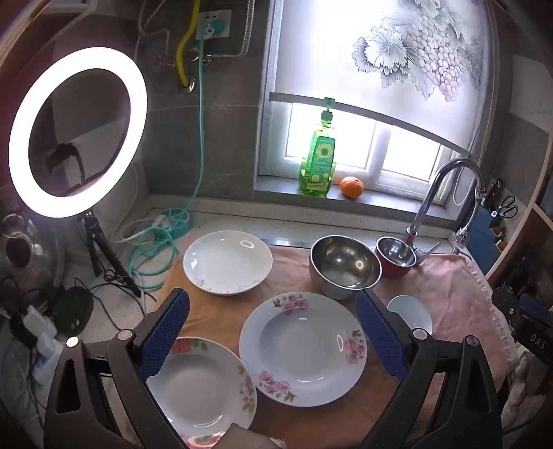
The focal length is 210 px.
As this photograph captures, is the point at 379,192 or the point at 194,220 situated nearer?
the point at 194,220

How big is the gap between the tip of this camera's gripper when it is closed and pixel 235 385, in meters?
0.218

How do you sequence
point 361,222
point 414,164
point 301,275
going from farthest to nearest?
point 414,164 > point 361,222 > point 301,275

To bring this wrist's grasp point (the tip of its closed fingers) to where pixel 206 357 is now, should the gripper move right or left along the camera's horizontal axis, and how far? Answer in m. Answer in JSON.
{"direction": "left", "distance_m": 0.098}

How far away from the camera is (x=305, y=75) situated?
45.5 cm

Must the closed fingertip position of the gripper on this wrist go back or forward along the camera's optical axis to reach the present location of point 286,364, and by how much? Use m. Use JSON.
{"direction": "forward", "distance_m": 0.148}

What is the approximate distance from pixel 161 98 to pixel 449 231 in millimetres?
1084

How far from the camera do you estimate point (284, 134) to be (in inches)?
24.43

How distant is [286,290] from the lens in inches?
15.76

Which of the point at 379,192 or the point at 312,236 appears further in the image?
the point at 379,192

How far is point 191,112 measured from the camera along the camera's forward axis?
465 millimetres

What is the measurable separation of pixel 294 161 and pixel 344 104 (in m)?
0.249

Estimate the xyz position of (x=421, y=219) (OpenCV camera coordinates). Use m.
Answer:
(0.382, -0.028, 0.450)

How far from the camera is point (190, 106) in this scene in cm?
45.5

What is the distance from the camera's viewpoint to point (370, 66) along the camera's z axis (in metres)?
0.415

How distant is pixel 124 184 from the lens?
0.480m

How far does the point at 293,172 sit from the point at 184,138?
364mm

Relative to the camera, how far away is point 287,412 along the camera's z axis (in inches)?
8.62

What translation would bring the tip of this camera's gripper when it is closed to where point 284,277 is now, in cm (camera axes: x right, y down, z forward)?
(2.5, 6.3, 29.5)

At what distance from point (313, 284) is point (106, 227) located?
1.703ft

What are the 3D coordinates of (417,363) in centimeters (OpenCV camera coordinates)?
(4.8, 4.4, 4.7)

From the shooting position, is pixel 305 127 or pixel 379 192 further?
pixel 379 192

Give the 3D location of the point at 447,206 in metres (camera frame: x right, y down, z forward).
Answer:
(0.739, -0.100, 0.671)

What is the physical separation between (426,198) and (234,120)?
51.9cm

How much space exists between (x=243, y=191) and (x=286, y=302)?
36.6cm

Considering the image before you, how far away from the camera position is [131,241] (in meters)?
0.493

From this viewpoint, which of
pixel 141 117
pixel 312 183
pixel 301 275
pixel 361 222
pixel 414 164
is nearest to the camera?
pixel 141 117
